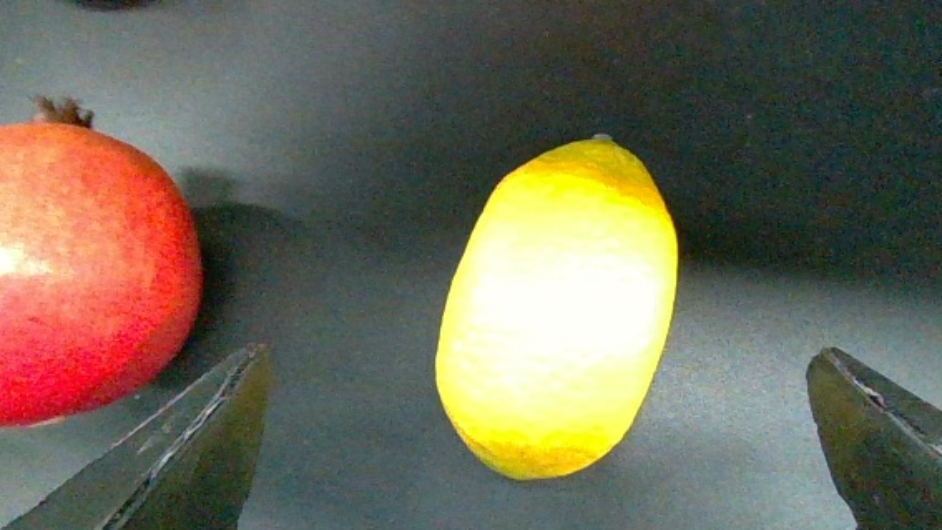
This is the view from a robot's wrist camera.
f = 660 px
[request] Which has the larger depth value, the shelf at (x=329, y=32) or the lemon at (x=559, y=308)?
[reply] shelf
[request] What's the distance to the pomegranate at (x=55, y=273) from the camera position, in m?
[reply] 0.15
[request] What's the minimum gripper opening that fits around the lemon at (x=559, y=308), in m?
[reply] 0.05
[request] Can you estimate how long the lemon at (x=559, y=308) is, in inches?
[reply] 3
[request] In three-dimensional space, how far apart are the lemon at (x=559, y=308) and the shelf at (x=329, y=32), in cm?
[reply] 15
